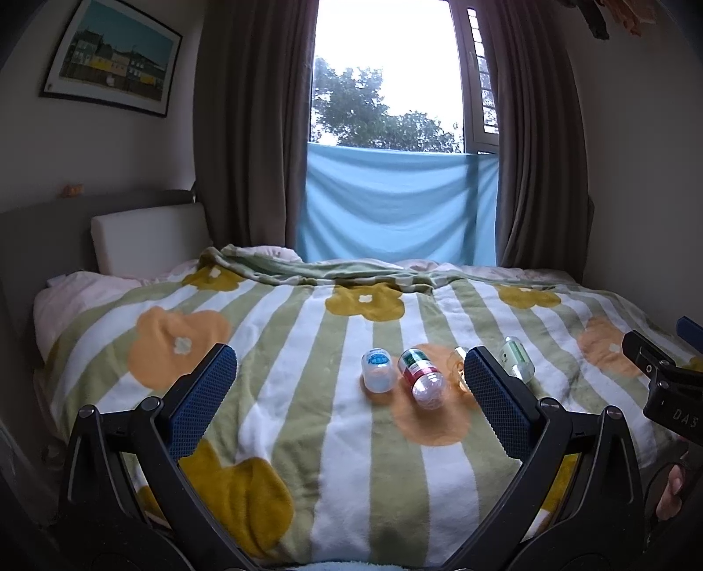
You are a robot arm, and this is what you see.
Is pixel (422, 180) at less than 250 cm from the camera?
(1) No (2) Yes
2
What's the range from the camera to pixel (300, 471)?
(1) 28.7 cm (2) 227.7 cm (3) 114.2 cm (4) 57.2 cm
1
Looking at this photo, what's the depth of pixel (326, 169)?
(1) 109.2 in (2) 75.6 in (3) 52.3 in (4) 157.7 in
3
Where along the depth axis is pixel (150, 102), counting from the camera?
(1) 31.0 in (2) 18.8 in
1
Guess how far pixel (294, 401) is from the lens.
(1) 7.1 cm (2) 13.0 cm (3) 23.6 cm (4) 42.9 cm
4
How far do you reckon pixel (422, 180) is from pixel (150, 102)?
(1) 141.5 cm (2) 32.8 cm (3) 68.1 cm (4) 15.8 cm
1
